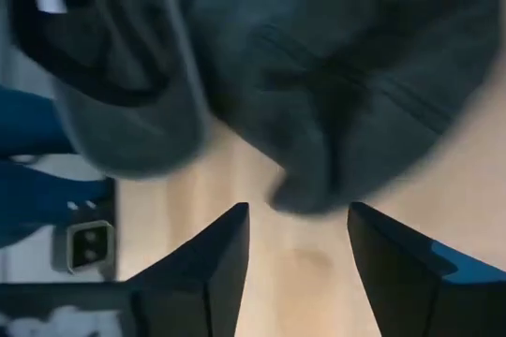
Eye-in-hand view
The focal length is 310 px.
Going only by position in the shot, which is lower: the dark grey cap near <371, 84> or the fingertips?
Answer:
The fingertips
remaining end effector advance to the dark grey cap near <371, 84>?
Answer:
Approximately 0.140 m
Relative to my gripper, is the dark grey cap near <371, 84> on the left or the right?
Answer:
Right
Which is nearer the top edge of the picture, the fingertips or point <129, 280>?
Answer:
The fingertips
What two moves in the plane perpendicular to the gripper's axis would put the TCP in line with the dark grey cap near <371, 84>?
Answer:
Right 0.060 m, then up 0.035 m
